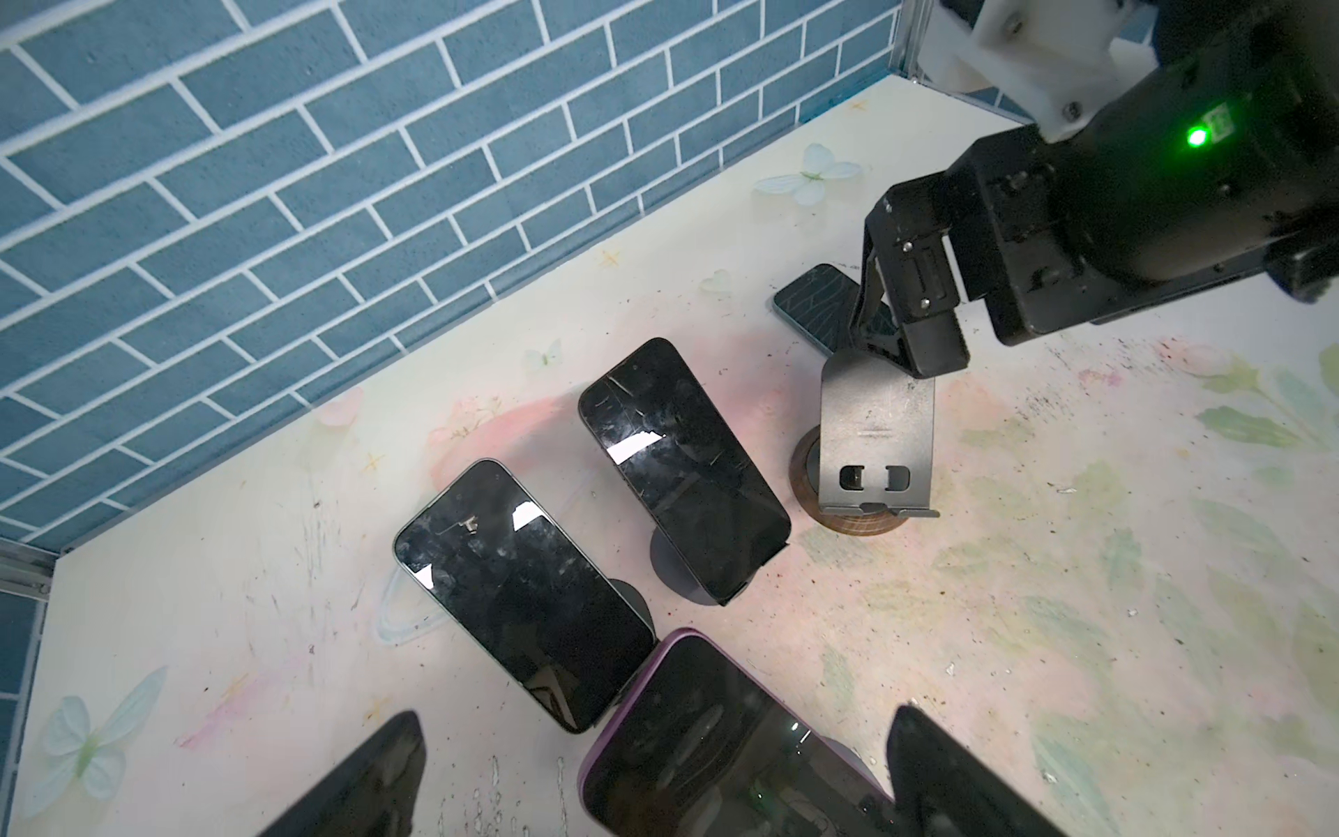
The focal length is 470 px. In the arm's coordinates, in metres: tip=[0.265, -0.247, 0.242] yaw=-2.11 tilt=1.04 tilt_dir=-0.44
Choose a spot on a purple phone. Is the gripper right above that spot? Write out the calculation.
Purple phone: at (704, 762)
Spot straight below the gripper: (689, 753)
Error right in the image ≈ 0.005 m
Error up in the image ≈ -0.003 m
Image right, in the arm's axes = (cos(yaw), sin(yaw)) = (cos(-2.11), sin(-2.11)) = (-0.513, -0.858)
Image up, in the arm's axes = (-sin(yaw), cos(yaw)) = (0.858, -0.513)
Move = error right · image right + error up · image up = 0.005 · (-0.513, -0.858) + (-0.003) · (0.858, -0.513) = (-0.005, -0.003) m
Goal = tip + move = (0.265, -0.247) + (-0.005, -0.003) = (0.260, -0.250) m
Length of the move = √((-0.005)² + (-0.003)²) = 0.006 m
Lined up (within 0.02 m)? 0.006 < 0.02, so yes
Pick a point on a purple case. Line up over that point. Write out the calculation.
Purple case: at (685, 632)
Spot straight below the gripper: (689, 753)
Error right in the image ≈ 0.001 m
Error up in the image ≈ 0.037 m
Image right, in the arm's axes = (cos(yaw), sin(yaw)) = (cos(-2.11), sin(-2.11)) = (-0.513, -0.858)
Image up, in the arm's axes = (-sin(yaw), cos(yaw)) = (0.858, -0.513)
Move = error right · image right + error up · image up = 0.001 · (-0.513, -0.858) + 0.037 · (0.858, -0.513) = (0.031, -0.020) m
Goal = tip + move = (0.265, -0.247) + (0.031, -0.020) = (0.296, -0.267) m
Length of the move = √(0.031² + (-0.020)²) = 0.037 m
Lined up already (within 0.02 m)? 0.037 ≥ 0.02, so no
